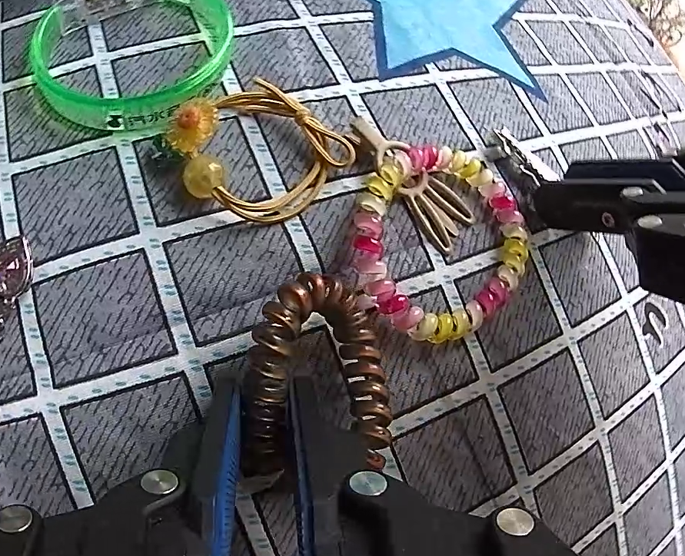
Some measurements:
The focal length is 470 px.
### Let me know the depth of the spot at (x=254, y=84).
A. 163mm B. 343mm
A

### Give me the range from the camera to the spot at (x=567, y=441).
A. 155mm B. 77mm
A

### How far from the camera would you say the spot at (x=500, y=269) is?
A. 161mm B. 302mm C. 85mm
A

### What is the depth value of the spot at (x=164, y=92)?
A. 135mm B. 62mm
A

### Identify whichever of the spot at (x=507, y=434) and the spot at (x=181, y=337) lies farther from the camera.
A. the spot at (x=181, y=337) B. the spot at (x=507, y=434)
B

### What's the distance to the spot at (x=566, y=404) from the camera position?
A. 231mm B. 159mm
B

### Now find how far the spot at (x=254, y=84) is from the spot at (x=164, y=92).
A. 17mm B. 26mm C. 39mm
C

